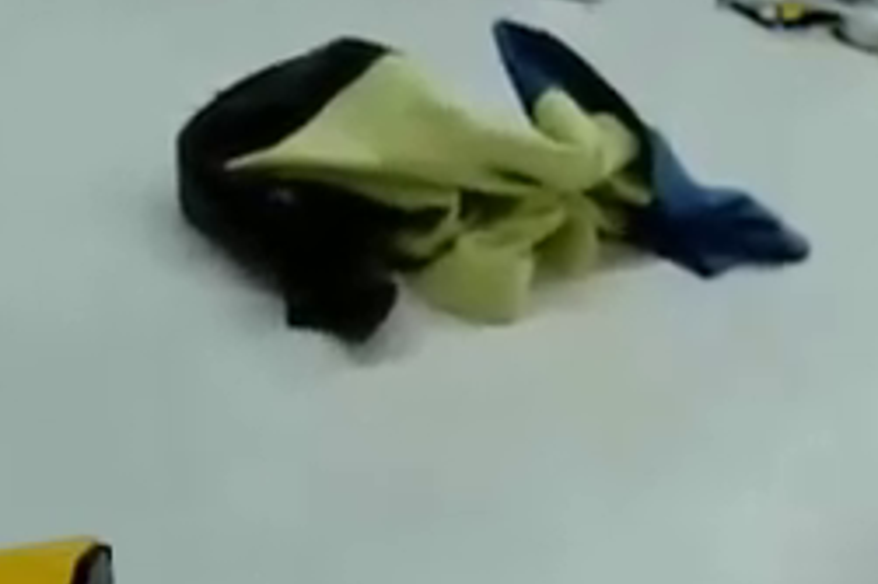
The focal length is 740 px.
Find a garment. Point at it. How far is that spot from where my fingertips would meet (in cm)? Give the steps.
Where the fingertips would meet: at (503, 512), depth ≈ 12.4 cm
Garment: at (337, 173), depth ≈ 31.3 cm
Forward = object depth - fingertip depth = 31.3 - 12.4 = 18.9 cm
Right of the fingertips ≈ -7.5 cm
Down from the fingertips ≈ -7.3 cm
Total distance = sqrt(forward^2 + right^2 + down^2) = sqrt(18.9^2 + (-7.5)^2 + (-7.3)^2) = 21.6 cm
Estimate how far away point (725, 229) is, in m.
0.413
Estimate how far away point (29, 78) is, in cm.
44.3
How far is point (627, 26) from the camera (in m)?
0.959
